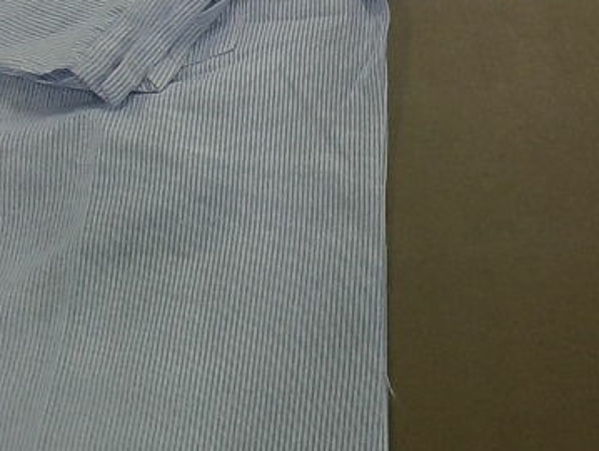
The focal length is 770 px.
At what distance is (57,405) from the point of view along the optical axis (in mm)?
350

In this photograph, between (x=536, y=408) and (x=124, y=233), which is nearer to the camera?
(x=536, y=408)

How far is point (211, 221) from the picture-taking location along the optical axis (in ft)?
1.246

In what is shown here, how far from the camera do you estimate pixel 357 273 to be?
0.363m

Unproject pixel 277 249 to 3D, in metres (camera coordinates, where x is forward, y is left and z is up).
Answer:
(0.372, 0.011, -0.012)

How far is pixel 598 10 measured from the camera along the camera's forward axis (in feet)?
1.358

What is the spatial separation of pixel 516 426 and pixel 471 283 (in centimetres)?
6.7

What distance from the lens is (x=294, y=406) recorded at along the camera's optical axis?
34.2 centimetres

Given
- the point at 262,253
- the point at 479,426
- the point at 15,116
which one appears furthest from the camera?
the point at 15,116

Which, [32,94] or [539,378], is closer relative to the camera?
[539,378]

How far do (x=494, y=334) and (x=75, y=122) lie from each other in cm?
23.5

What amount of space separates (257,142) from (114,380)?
0.137m

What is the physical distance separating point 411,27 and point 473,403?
20.3 cm

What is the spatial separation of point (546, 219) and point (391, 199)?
7.4 centimetres

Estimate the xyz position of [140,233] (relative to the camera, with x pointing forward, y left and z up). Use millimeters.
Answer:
(378, 78, -4)

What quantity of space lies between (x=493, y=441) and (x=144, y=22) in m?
0.283

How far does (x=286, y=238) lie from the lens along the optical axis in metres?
0.374

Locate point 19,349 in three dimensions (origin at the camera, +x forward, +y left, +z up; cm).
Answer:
(36.2, 13.3, -5.9)

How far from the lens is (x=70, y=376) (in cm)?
35.5

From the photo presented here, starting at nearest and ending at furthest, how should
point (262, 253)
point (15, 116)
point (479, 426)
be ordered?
point (479, 426), point (262, 253), point (15, 116)

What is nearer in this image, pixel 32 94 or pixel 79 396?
pixel 79 396

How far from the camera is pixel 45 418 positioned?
348 mm

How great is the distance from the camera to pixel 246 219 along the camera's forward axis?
37.9 cm
